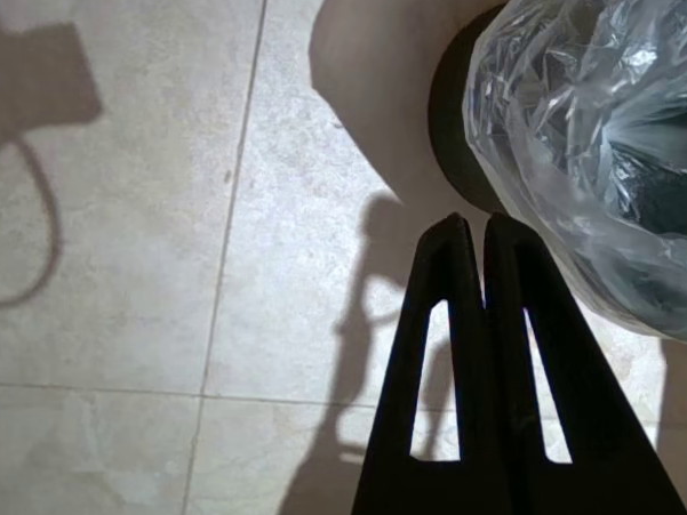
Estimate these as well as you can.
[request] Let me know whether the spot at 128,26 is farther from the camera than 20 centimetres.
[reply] Yes
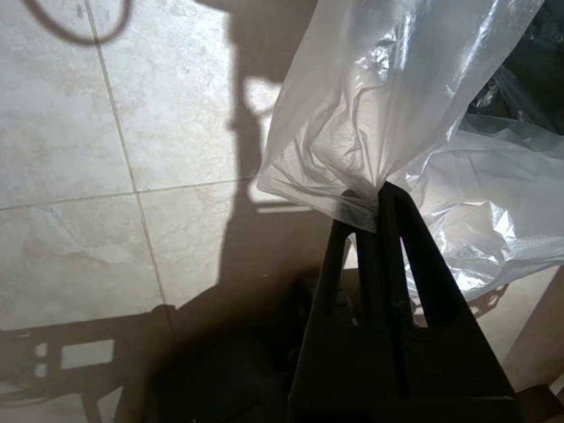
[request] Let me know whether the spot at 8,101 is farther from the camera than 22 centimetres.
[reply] Yes
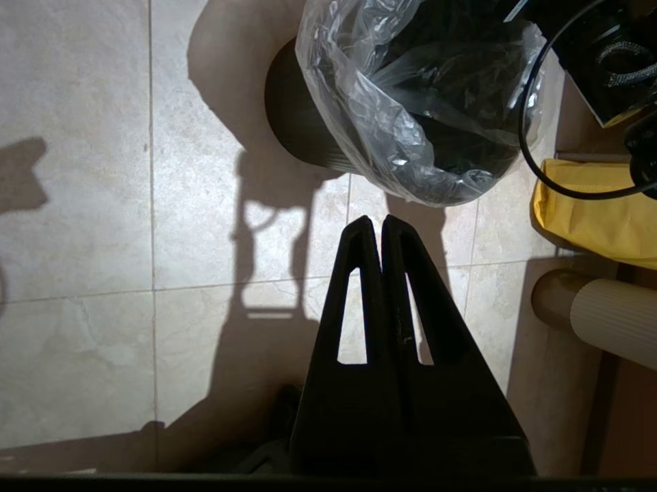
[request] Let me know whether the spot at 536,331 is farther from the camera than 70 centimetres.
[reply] Yes
